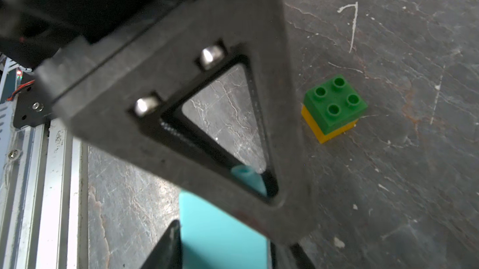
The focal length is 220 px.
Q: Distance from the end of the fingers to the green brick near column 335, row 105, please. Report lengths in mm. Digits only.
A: 115
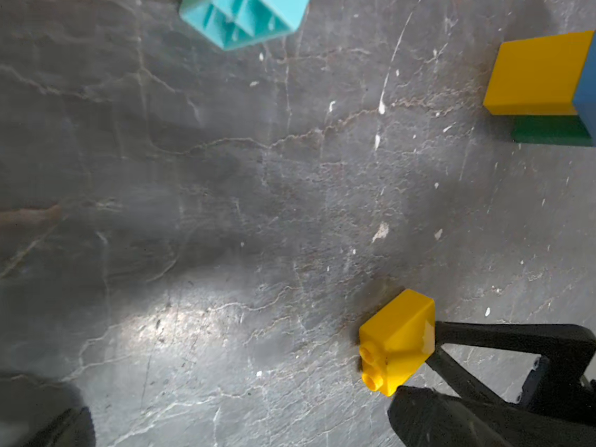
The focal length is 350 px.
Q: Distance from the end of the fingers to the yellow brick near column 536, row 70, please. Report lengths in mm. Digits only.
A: 197
